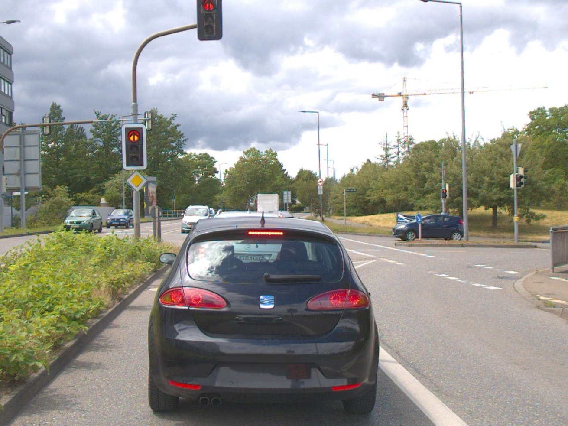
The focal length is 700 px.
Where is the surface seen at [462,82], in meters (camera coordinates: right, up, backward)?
(7.94, 5.55, -31.71)

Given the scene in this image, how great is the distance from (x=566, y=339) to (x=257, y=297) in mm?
5502

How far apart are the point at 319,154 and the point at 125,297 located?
186 ft

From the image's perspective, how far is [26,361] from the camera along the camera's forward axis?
5.18m

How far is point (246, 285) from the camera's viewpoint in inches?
189

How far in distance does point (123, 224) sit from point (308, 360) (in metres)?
48.6

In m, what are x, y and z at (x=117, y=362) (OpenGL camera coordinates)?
(-1.69, -1.44, -7.01)

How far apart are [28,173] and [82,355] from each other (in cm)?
3675

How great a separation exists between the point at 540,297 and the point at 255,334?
9.20 meters

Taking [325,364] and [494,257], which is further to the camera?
[494,257]

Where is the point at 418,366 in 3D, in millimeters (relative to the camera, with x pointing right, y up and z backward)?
(1343, -1465, -7112)

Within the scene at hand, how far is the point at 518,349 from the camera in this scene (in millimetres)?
8093

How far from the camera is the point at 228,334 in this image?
4762 millimetres

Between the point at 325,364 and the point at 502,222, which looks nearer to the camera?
the point at 325,364

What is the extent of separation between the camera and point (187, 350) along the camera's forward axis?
4762mm

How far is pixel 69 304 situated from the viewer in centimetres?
760

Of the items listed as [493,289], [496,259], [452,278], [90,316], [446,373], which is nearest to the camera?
[446,373]

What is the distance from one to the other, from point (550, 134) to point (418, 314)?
58465 millimetres

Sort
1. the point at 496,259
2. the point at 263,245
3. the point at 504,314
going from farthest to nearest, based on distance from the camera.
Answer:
the point at 496,259, the point at 504,314, the point at 263,245

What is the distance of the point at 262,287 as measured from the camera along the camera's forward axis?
4717 millimetres

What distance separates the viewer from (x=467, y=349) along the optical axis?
800cm

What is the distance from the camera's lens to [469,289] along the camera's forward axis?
46.7 feet

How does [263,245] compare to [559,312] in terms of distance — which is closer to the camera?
[263,245]
